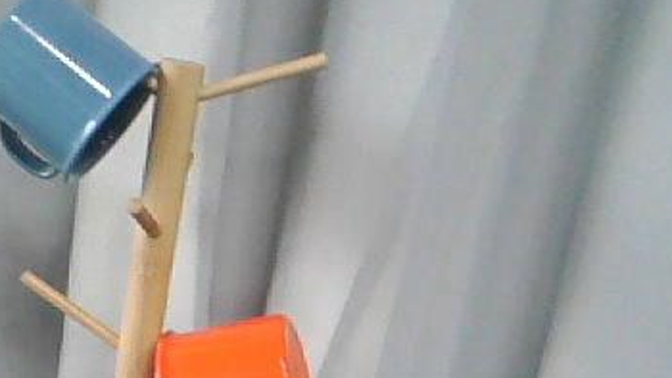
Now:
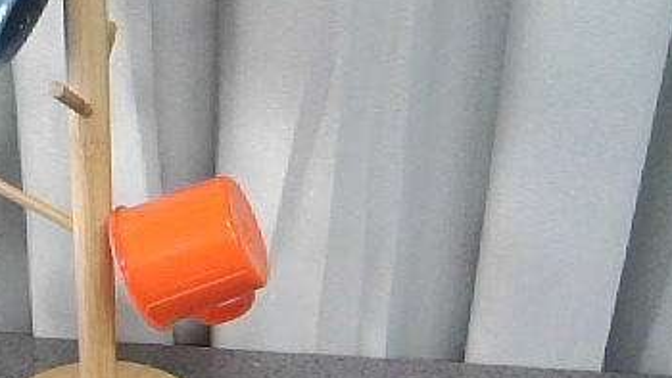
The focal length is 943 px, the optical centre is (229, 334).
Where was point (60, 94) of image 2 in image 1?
[137, 212]
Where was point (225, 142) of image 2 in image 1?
[279, 281]
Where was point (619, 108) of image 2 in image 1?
out of view
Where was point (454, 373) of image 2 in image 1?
out of view
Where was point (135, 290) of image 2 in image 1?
out of view
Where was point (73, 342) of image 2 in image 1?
out of view
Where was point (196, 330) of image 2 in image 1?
out of view
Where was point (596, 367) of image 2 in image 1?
out of view
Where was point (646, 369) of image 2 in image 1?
out of view
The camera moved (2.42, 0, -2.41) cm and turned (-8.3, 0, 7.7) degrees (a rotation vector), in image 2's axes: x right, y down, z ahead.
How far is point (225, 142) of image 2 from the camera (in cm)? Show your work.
Match in image 1: (279, 281)
Lens distortion: small
Corrected for the turn = (279, 281) rotated by (8.3, 0, -7.7) degrees = (263, 136)
Parallax in x = 263 - 225 = 38 px
Pixels from centre = 263 - 229 = 34 px
Depth = (focal length × move right - pixels from centre × move ahead) / parallax = (943 × 2.42 - 34 × (-2.41)) / 38 = (2282.06 - (-81.94)) / 38 = 2364 / 38 = 62.2 cm
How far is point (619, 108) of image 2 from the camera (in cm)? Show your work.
Match in image 1: out of view, so can't triangulate
Estimated depth ≈ 57.0 cm
